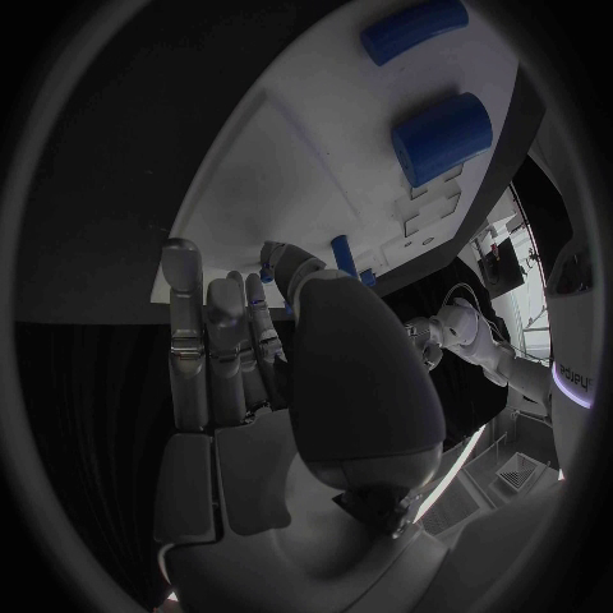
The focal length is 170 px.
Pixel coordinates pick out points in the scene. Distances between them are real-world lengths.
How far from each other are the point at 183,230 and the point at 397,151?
13.5 cm

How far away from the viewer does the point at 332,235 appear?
148mm

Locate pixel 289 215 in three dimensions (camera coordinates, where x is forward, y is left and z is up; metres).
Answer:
(0.108, 0.009, 0.048)

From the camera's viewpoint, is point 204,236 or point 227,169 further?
point 204,236

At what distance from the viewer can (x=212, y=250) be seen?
108mm

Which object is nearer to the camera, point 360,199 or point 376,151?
point 376,151

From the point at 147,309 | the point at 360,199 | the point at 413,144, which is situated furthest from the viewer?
the point at 147,309

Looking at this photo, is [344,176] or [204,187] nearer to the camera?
[204,187]

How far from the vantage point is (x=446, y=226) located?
21.3 centimetres

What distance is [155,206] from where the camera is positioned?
7.4 centimetres

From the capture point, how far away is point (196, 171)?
7.3 cm

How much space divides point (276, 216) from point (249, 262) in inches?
1.95

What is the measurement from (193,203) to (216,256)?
0.041 metres

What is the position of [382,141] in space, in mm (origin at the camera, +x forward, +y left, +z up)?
(82, -50, 83)

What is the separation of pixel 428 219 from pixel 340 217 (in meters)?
0.111

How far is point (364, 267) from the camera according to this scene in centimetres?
27.2

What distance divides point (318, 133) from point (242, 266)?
102 millimetres

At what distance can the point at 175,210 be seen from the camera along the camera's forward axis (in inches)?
3.36

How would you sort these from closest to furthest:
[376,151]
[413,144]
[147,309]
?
[413,144] → [376,151] → [147,309]

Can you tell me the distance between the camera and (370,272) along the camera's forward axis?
282mm

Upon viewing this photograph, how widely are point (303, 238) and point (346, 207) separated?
1.58 inches

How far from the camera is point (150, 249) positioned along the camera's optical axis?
98mm

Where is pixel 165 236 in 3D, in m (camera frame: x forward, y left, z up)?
(0.098, 0.099, 0.040)
